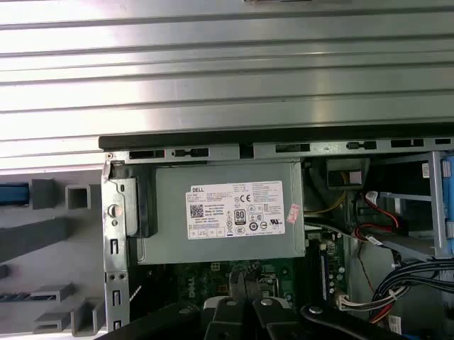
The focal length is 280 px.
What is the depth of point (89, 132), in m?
0.379
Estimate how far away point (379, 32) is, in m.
0.387
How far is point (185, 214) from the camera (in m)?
0.222
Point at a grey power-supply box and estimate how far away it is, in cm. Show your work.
Pixel: (232, 234)
Opposite edges: (156, 214), (300, 207)
Span in pixels = √((300 - 156)² + (214 - 207)²) = 144 px
Real span ≈ 11.4 cm
Distance from the camera = focal length · real span / span in pixels = 280 · 11.4 / 144 = 22.2 cm
